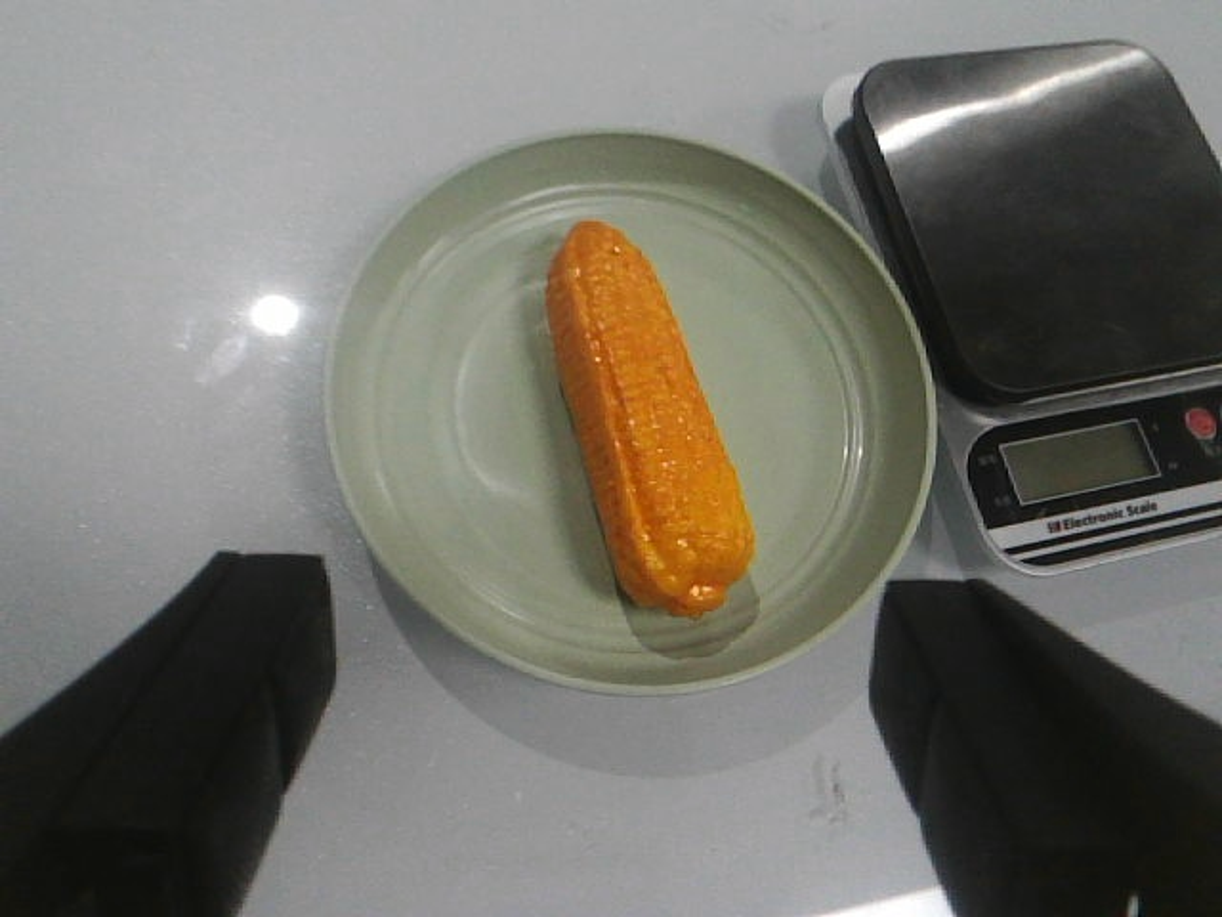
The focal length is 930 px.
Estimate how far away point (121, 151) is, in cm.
34.4
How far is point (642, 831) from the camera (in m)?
0.281
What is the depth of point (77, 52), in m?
0.358
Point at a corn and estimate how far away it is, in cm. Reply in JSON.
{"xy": [663, 482], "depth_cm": 27.1}
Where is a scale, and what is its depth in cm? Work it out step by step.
Location: (1033, 190)
Edge pixels: (999, 51), (1118, 557)
Apparent size = sqrt((1118 - 999)^2 + (557 - 51)^2) = 520 px
Physical size ≈ 19.6 cm
Distance from the camera = focal length * physical size / apparent size = 930 * 19.6 / 520 = 35.1 cm
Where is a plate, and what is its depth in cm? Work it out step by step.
Location: (455, 457)
Edge pixels: (327, 412), (932, 412)
Apparent size = 932 - 327 = 605 px
Physical size ≈ 19.4 cm
Distance from the camera = focal length * physical size / apparent size = 930 * 19.4 / 605 = 29.8 cm
